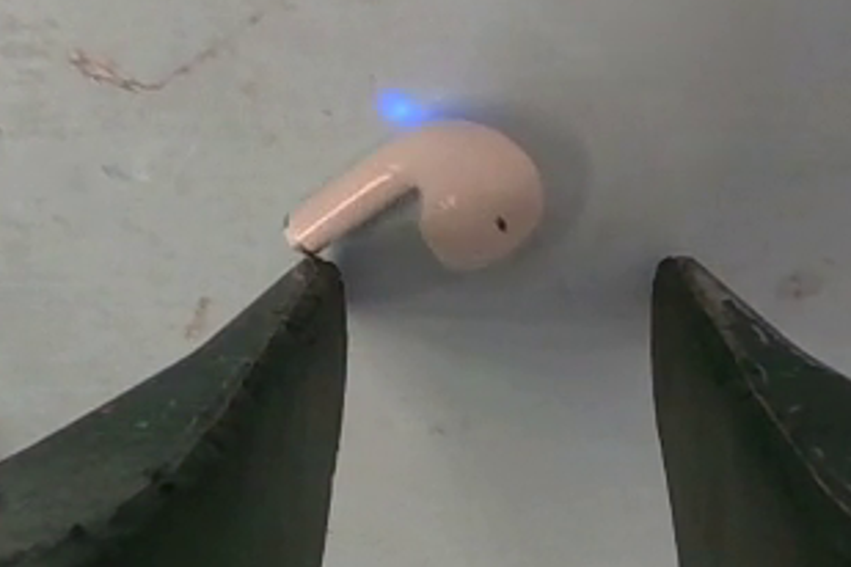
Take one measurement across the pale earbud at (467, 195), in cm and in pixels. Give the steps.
True size ≈ 2.6 cm
Edges: (333, 180), (544, 205)
Size in pixels = √((544 − 333)² + (205 − 180)²) = 212 px
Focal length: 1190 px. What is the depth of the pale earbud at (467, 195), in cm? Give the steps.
Depth = focal length × true size / size in pixels = 1190 × 2.6 / 212 = 14.6 cm
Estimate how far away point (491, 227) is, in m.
0.144
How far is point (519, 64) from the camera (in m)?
0.137
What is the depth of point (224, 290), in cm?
15.3
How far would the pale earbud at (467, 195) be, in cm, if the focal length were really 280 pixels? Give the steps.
Depth = focal length × true size / size in pixels = 280 × 2.6 / 212 = 3.4 cm
